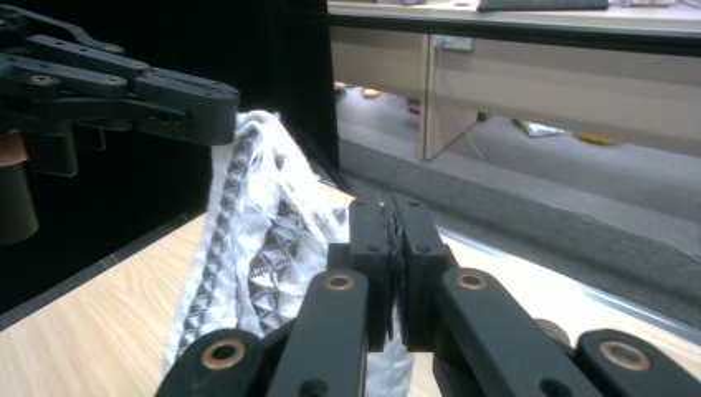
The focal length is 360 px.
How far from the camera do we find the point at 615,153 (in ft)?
5.993

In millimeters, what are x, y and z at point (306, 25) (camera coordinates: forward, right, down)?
(1275, -154, -614)

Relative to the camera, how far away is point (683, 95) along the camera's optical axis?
112.8 cm

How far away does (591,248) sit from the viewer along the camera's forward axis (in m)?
1.328

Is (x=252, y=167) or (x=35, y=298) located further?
(x=35, y=298)

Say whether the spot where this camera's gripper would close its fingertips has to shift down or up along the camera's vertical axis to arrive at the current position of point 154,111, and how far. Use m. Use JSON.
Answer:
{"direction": "up", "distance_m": 0.043}

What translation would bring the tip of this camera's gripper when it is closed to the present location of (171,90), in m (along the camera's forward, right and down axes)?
(0.036, -0.083, -0.051)

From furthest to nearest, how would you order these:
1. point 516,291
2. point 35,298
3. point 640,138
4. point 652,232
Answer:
point 652,232, point 640,138, point 35,298, point 516,291

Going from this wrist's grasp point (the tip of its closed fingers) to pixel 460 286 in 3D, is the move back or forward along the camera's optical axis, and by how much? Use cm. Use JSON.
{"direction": "back", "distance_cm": 4.4}

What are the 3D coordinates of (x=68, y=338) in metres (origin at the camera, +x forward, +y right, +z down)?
(0.450, -0.355, 0.177)

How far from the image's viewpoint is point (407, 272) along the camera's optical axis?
80 millimetres

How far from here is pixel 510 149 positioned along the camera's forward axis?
191.0cm

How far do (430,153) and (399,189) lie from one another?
1.013 feet

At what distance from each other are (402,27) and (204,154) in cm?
79.4

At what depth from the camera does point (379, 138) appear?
83.04 inches

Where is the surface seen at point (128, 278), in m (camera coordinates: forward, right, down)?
(0.524, -0.325, 0.118)

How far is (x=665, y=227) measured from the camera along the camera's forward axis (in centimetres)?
138.0

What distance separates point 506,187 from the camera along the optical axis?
1654mm

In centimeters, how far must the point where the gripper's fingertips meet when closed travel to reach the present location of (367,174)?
174.1

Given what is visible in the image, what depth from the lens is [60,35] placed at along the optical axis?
0.546 feet

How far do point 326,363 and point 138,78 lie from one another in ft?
0.482

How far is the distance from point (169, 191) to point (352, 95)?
176.3 centimetres

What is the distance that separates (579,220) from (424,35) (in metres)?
1.007

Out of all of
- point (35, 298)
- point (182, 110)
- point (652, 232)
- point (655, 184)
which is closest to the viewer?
point (182, 110)

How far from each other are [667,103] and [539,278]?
3.703 feet

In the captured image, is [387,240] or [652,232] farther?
[652,232]
